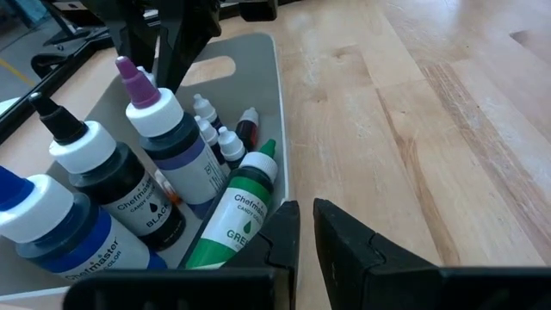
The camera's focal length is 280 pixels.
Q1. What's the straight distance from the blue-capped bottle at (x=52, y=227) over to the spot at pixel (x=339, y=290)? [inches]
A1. 4.8 in

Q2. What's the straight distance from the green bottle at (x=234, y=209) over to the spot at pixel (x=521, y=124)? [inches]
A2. 8.4 in

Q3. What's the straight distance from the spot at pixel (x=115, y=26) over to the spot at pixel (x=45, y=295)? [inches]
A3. 6.8 in

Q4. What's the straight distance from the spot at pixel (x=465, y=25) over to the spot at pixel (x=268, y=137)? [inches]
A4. 10.4 in

